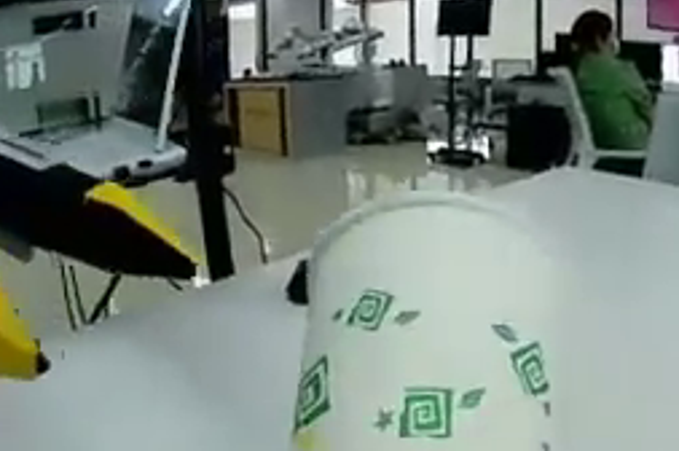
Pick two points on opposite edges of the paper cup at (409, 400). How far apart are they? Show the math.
Actual size ≈ 5.2 cm
Endpoints: (299, 389), (550, 416)
Size in the image = √((550 - 299)² + (416 - 389)²) = 252 px
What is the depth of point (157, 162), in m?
0.507
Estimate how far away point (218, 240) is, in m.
0.722
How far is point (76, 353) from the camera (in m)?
0.454
